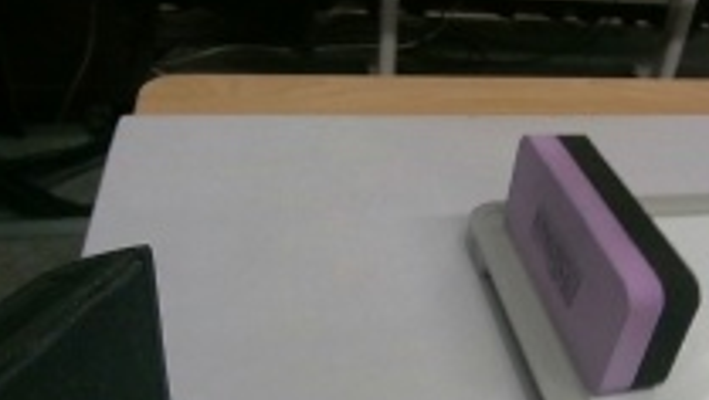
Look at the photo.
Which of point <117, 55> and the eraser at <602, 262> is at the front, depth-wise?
the eraser at <602, 262>
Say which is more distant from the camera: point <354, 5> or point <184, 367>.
point <354, 5>
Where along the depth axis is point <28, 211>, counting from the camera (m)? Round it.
about 1.4 m
